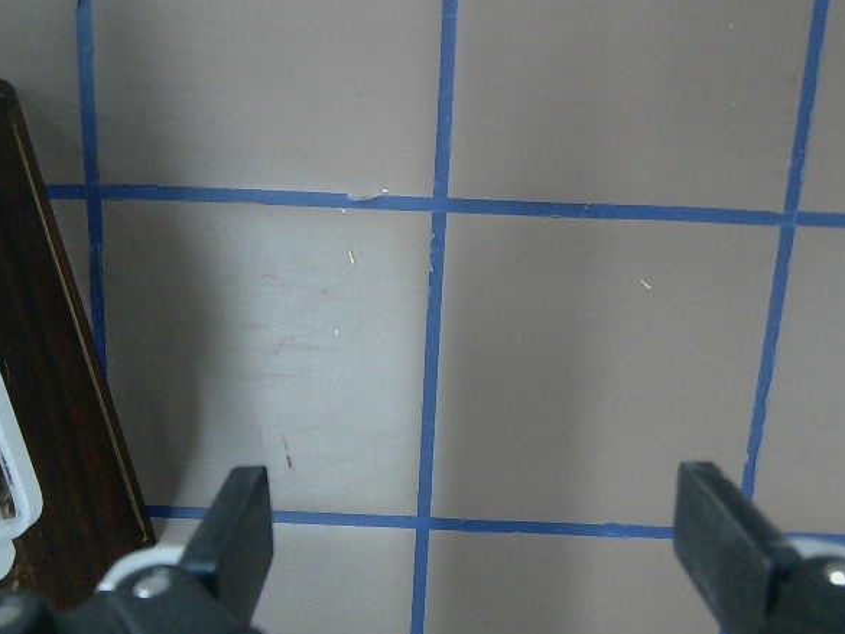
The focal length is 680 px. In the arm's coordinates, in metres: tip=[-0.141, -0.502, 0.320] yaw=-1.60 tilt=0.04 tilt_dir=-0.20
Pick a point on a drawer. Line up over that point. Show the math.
Drawer: pixel (57, 377)
Where the gripper would land: (447, 296)
Gap right in the picture ≈ -0.249 m
Gap up in the picture ≈ -0.040 m
Picture right, in the arm's axes = (cos(yaw), sin(yaw)) = (cos(-1.60), sin(-1.60)) = (-0.029, -1.000)
Picture up, in the arm's axes = (-sin(yaw), cos(yaw)) = (1.000, -0.029)
Move = gap right · picture right + gap up · picture up = -0.249 · (-0.029, -1.000) + (-0.040) · (1.000, -0.029) = (-0.033, 0.250) m
Goal = tip + move = (-0.141, -0.502) + (-0.033, 0.250) = (-0.174, -0.252) m
Distance to move = √((-0.033)² + 0.250²) = 0.252 m
Already lined up (within 0.02 m)? 0.252 ≥ 0.02, so no
